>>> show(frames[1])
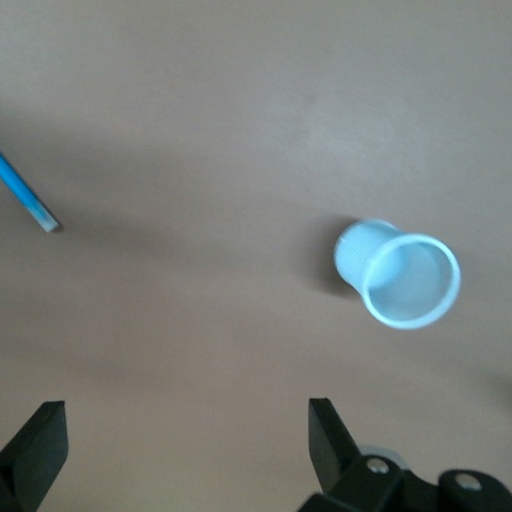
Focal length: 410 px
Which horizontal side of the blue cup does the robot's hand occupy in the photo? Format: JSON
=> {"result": "left"}
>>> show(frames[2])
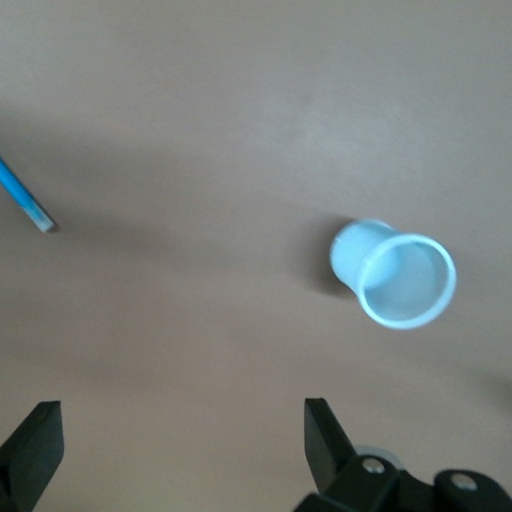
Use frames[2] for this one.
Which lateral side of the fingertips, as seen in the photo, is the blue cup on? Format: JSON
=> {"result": "right"}
